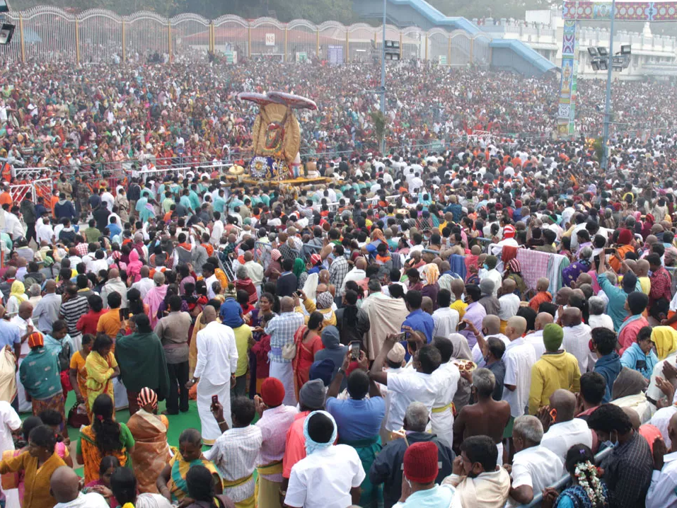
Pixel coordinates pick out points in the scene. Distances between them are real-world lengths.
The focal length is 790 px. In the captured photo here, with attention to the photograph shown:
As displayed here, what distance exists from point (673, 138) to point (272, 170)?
23703 millimetres

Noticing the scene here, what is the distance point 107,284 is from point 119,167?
13.4 m

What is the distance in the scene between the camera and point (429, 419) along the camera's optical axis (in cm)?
544

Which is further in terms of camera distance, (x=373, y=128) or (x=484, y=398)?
(x=373, y=128)

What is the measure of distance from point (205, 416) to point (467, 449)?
368 centimetres

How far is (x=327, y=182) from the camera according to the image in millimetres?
21406

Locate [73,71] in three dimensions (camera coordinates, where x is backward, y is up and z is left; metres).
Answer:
(-28.81, 6.68, 9.69)

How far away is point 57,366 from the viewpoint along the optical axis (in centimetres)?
712

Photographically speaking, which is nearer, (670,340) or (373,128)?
(670,340)

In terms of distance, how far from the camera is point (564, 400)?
4.84 metres

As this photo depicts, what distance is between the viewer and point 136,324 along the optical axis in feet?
23.7

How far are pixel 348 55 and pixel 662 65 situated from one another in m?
33.6

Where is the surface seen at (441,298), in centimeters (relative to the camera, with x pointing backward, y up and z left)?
(-787, -44, -101)

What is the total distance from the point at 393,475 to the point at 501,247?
636 centimetres

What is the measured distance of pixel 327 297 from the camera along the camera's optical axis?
26.0 feet

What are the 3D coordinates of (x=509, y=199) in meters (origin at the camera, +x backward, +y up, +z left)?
(-15.32, 1.05, -3.28)

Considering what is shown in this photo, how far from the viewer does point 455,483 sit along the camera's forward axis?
4413 mm

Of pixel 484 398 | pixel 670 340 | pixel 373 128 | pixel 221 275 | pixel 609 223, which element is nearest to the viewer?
pixel 484 398

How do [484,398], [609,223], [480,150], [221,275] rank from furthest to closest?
1. [480,150]
2. [609,223]
3. [221,275]
4. [484,398]

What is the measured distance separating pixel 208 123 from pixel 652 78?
47.1 metres

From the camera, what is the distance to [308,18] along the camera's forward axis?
49.1 meters

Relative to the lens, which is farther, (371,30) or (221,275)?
(371,30)

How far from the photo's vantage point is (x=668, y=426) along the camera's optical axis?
5033mm
